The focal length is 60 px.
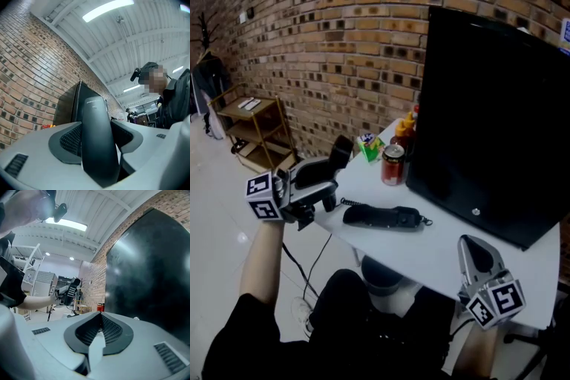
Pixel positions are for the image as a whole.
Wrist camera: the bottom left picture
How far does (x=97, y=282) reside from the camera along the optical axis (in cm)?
142.4

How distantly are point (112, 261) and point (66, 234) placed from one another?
2.282 metres

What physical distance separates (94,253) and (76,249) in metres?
0.741

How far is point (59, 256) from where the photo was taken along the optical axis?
4.539 metres

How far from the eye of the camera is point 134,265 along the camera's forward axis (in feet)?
0.502

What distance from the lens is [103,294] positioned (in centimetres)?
103.7

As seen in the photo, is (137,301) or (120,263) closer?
(137,301)

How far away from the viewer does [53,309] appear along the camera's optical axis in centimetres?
283.3

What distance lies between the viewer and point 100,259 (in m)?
1.503

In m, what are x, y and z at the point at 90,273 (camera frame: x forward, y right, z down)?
(2.053, -0.155, -0.397)

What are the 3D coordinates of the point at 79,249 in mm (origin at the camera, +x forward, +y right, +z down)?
(2079, -640, -1410)

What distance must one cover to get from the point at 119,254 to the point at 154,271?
0.184 m

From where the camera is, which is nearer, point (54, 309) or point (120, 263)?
point (120, 263)

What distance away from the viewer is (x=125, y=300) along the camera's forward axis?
0.171 metres

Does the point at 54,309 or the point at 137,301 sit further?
the point at 54,309

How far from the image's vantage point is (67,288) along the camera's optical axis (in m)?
0.320

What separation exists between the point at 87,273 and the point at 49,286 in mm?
1756
